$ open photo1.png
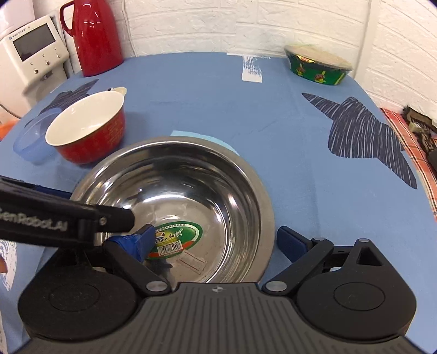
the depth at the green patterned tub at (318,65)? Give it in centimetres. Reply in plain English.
It's 32 cm away.
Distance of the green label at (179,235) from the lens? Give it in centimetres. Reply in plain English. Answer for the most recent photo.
Roughly 14 cm.
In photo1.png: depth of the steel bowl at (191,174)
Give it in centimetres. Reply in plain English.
Roughly 16 cm from the viewpoint.
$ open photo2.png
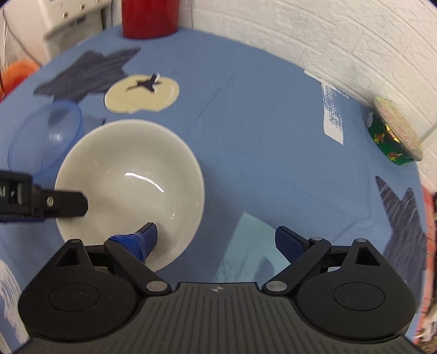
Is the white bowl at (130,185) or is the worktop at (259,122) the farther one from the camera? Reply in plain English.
The worktop is the more distant one.
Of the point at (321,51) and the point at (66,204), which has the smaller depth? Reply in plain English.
Going with the point at (66,204).
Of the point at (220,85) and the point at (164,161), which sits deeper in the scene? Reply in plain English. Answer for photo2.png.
The farther one is the point at (220,85).
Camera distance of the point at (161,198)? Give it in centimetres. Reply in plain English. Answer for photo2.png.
The depth is 17 cm.
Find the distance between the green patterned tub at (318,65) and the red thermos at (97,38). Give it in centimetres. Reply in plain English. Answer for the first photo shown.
Approximately 55 cm.
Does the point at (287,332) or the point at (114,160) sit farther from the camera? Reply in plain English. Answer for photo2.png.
The point at (114,160) is further away.
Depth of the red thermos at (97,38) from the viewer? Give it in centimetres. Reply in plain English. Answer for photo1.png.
About 38 cm from the camera.
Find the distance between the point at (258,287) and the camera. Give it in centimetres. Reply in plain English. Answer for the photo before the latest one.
About 6 cm.
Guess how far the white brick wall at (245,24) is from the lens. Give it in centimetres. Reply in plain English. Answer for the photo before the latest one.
Around 41 cm.
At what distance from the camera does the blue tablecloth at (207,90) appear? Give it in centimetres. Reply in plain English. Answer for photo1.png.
I'd estimate 32 cm.
